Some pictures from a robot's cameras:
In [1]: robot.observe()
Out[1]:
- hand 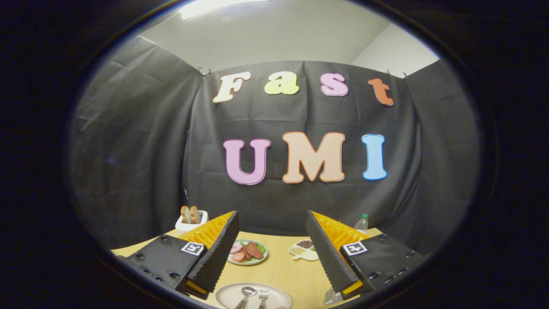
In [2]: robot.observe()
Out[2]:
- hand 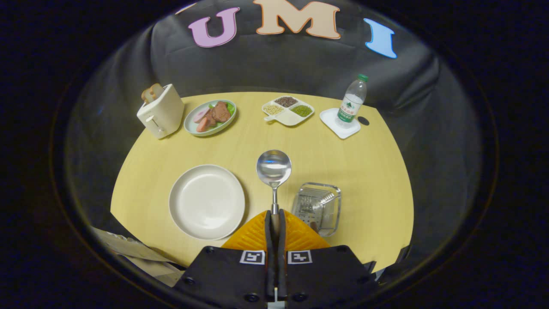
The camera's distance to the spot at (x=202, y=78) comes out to 23.0 inches.
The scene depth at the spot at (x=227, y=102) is 19.9 inches.
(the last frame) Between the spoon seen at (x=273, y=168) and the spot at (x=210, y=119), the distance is 15.4 inches.
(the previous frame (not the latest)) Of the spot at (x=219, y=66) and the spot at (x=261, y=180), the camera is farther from the spot at (x=219, y=66).
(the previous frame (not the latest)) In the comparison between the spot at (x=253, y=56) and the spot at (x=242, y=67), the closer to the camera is the spot at (x=242, y=67).
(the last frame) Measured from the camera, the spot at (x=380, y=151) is 15.4 inches away.
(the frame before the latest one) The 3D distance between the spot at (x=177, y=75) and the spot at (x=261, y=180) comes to 48.8 inches.
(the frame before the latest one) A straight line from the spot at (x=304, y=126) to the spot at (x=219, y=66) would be 54.3 inches long.
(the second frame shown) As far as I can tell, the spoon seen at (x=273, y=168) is 7.0 inches from the camera.
